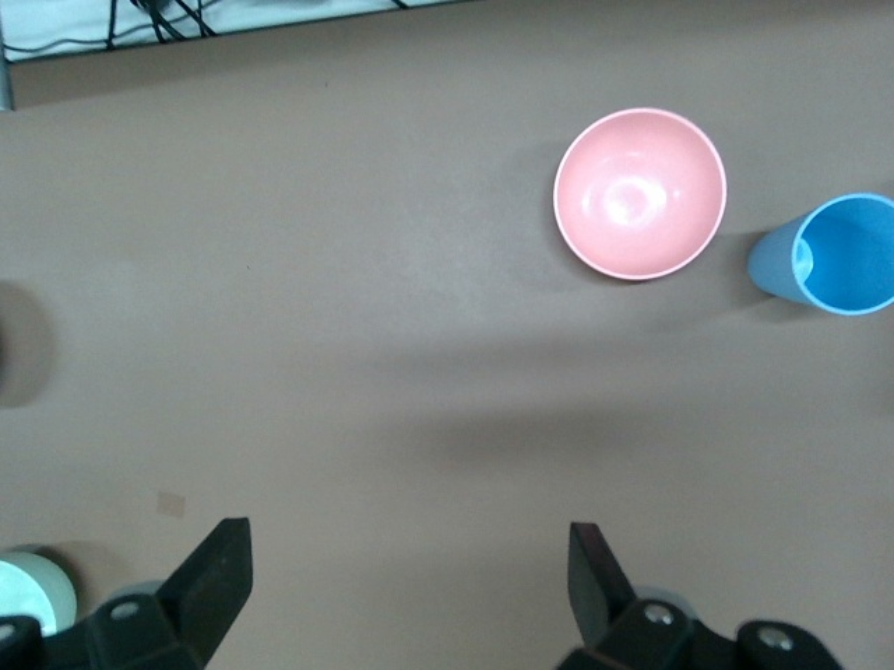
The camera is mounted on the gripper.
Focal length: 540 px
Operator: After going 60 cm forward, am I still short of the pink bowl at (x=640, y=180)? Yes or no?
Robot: no
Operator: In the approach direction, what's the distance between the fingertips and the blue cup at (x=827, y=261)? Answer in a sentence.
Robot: Moving straight along its axis, the tool tip reaches the level of the blue cup at (x=827, y=261) after 29.4 cm.
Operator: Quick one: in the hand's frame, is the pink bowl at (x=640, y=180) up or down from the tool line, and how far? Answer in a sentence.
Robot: The up/down offset of the pink bowl at (x=640, y=180) from the tool axis, in the gripper frame, is 15.9 cm up.
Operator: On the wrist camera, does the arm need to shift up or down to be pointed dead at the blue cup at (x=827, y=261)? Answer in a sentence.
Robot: In the camera picture, the jaws need to travel toward the blue cup at (x=827, y=261) by going up.
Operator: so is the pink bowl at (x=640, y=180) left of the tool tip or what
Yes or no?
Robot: no
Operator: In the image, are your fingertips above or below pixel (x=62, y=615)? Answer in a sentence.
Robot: In the image, the fingertips are above pixel (x=62, y=615).
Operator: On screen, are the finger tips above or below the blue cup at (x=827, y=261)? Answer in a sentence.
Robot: In the image, the finger tips are below the blue cup at (x=827, y=261).
